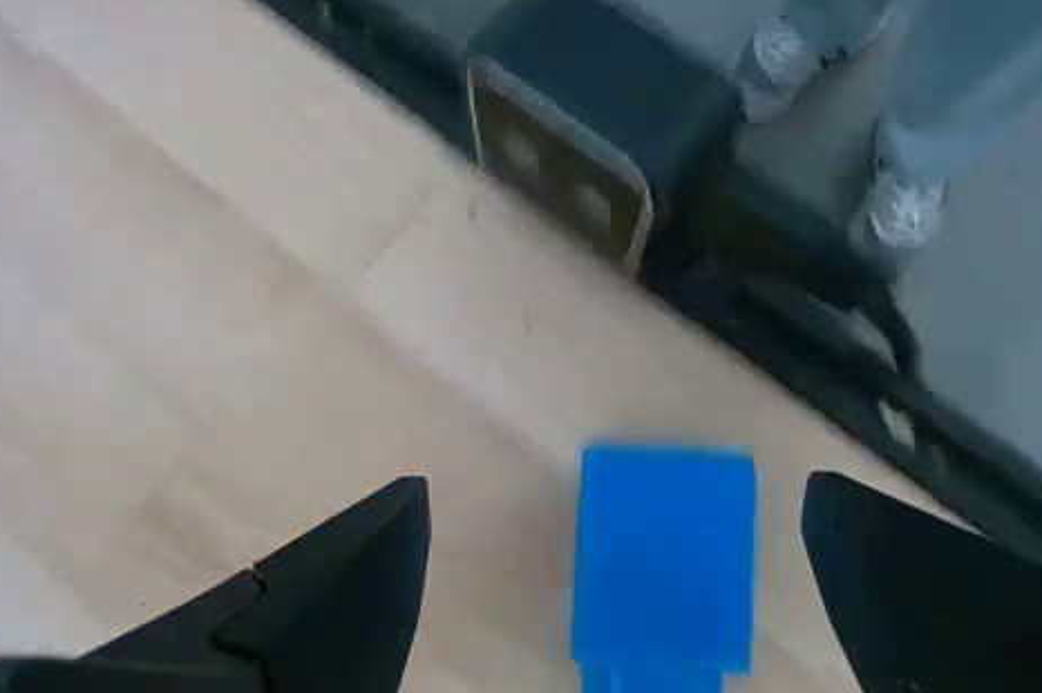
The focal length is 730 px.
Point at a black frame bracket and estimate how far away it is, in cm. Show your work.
Position in the image: (584, 144)
Opposite edges: (478, 31), (692, 186)
Apparent size = √((692 - 478)² + (186 - 31)²) = 264 px
Actual size ≈ 4.7 cm
Distance = focal length · actual size / apparent size = 730 · 4.7 / 264 = 13.0 cm
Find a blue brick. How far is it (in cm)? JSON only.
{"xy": [662, 589], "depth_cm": 12.8}
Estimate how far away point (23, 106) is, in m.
0.192
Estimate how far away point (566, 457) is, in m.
0.165
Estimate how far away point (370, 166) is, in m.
0.181
